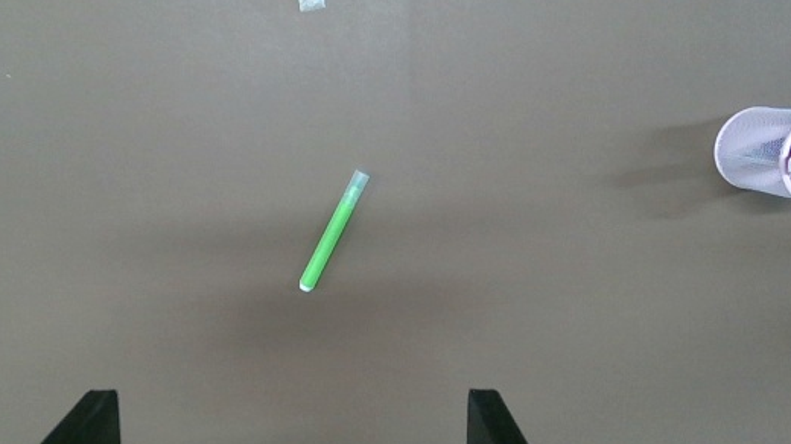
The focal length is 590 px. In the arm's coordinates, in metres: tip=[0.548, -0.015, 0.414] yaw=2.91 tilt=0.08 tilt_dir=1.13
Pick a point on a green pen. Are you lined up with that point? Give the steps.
Green pen: at (346, 207)
Spot straight below the gripper: (328, 170)
Gap right in the image ≈ 0.017 m
Gap up in the image ≈ -0.035 m
Image right, in the arm's axes = (cos(yaw), sin(yaw)) = (cos(2.91), sin(2.91)) = (-0.973, 0.230)
Image up, in the arm's axes = (-sin(yaw), cos(yaw)) = (-0.230, -0.973)
Move = gap right * image right + gap up * image up = 0.017 * (-0.973, 0.230) + (-0.035) * (-0.230, -0.973) = (-0.008, 0.038) m
New position = tip + move = (0.548, -0.015) + (-0.008, 0.038) = (0.540, 0.023) m
Length of the move = sqrt((-0.008)^2 + 0.038^2) = 0.039 m
Lined up (within 0.02 m)? 0.039 >= 0.02, so no
